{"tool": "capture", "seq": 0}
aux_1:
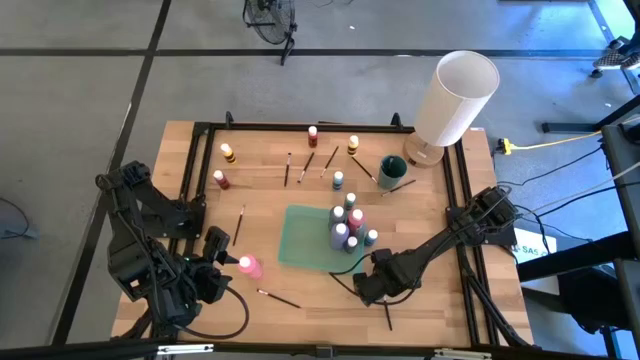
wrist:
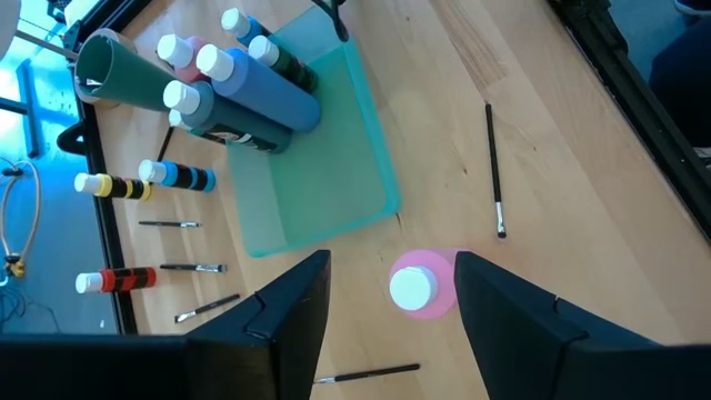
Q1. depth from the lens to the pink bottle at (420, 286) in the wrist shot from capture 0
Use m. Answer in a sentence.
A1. Relative to the camera, the pink bottle at (420, 286) in the wrist shot from capture 0 sits at a depth of 0.226 metres.

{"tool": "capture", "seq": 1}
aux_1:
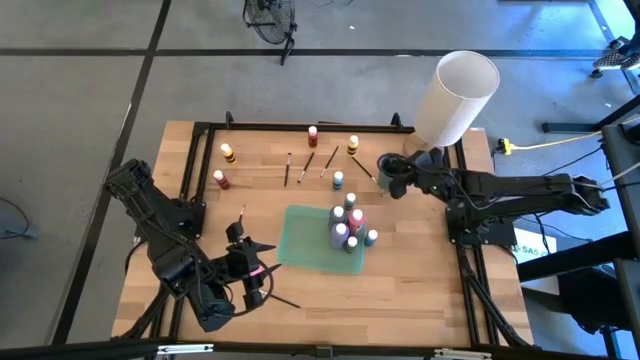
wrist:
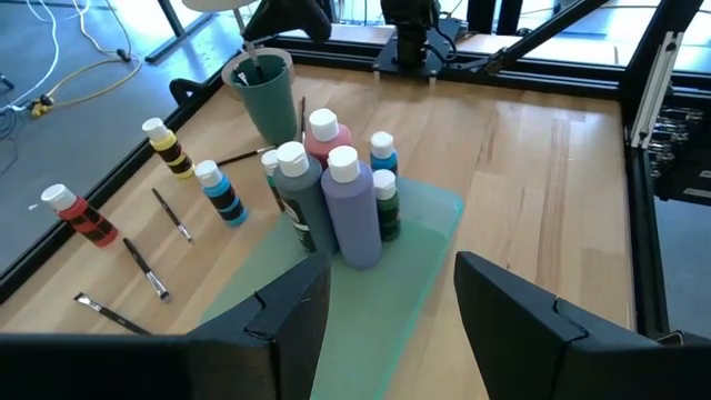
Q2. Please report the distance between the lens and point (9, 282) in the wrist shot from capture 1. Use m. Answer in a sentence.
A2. From the look of it, point (9, 282) in the wrist shot from capture 1 is 0.464 metres from the camera.

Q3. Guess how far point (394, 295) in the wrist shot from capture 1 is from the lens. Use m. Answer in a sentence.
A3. Point (394, 295) in the wrist shot from capture 1 appears at a camera distance of 0.408 metres.

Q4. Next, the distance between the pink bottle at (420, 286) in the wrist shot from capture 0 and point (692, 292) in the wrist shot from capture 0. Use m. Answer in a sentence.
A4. distance from the pink bottle at (420, 286) in the wrist shot from capture 0 to point (692, 292) in the wrist shot from capture 0 is roughly 0.247 metres

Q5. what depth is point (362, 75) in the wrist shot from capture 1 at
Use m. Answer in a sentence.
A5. Point (362, 75) in the wrist shot from capture 1 sits 0.695 metres from the camera.

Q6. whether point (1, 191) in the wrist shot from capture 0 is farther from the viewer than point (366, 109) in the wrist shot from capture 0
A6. yes

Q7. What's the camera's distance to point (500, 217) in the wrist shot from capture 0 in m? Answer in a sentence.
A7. The z-distance from the camera to point (500, 217) in the wrist shot from capture 0 is 0.359 metres.

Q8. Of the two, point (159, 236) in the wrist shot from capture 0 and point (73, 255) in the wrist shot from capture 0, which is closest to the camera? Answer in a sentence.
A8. Of point (159, 236) in the wrist shot from capture 0 and point (73, 255) in the wrist shot from capture 0, the lower depth value goes to point (159, 236) in the wrist shot from capture 0.

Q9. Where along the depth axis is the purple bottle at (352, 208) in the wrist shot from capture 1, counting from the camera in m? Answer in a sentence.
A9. Seen from the camera, the purple bottle at (352, 208) in the wrist shot from capture 1 lies at a depth of 0.342 metres.

